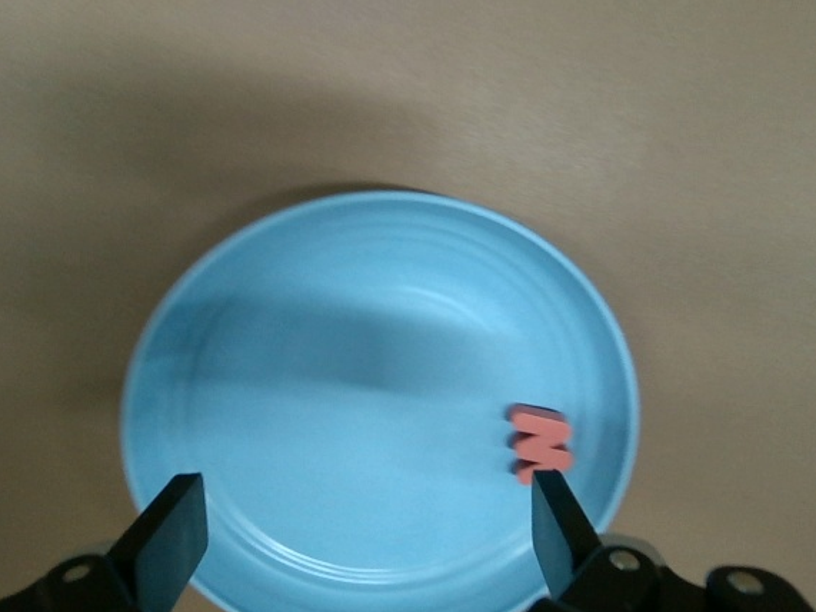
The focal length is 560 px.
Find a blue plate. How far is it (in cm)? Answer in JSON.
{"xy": [335, 366], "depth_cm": 22.6}
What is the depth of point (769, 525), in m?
0.27
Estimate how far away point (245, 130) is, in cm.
20.5
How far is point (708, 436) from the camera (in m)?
0.25
